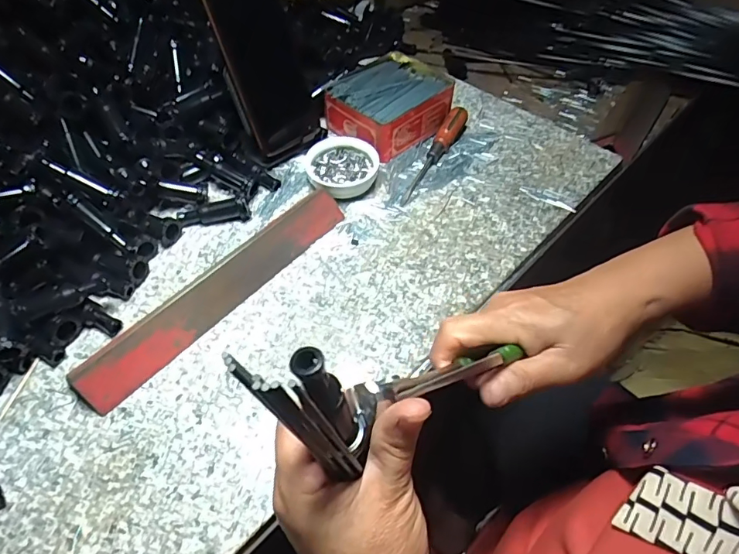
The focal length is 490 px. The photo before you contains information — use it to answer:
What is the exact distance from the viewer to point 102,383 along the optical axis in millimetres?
355

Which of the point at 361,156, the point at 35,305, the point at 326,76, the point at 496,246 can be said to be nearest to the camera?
the point at 35,305

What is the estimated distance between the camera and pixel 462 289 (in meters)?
0.423

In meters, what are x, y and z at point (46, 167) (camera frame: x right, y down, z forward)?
(-0.284, -0.096, 0.430)

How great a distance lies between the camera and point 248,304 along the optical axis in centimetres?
41.2

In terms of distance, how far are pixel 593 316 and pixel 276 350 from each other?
23.1 cm

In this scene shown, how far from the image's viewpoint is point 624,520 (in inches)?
10.39

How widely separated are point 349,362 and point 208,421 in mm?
111

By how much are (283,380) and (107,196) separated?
237 mm

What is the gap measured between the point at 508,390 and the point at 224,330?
0.229 m

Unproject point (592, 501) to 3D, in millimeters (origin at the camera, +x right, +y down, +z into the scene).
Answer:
(152, 153, 331)

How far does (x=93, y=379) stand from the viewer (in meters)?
0.353

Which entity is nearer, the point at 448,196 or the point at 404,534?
the point at 404,534

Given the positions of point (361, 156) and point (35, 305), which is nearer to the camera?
point (35, 305)

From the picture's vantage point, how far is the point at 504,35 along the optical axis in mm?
701

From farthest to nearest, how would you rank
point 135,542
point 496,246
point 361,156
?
1. point 361,156
2. point 496,246
3. point 135,542

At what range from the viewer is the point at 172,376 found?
37.1 centimetres

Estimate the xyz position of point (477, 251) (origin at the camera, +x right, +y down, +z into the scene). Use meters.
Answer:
(0.100, -0.024, 0.451)

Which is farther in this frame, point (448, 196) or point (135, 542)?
point (448, 196)

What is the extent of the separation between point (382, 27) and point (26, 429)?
683mm

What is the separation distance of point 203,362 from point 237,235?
0.136 meters

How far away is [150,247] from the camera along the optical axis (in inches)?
17.01

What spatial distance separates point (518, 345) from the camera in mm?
303
